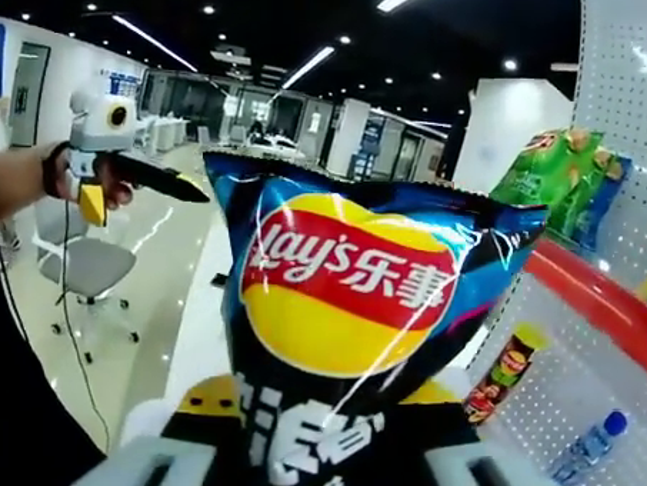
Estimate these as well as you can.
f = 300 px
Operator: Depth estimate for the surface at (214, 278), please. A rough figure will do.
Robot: 1032 millimeters
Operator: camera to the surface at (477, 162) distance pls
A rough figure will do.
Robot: 2924 millimeters
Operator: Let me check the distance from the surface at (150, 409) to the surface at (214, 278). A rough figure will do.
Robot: 767 millimeters
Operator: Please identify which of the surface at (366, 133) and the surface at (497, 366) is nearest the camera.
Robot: the surface at (497, 366)
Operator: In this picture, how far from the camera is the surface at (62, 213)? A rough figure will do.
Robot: 1170 millimeters
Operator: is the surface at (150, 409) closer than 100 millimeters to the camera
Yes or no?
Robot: no
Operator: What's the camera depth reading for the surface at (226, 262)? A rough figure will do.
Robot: 1161 millimeters
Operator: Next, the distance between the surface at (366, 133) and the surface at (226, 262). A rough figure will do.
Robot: 5727 millimeters
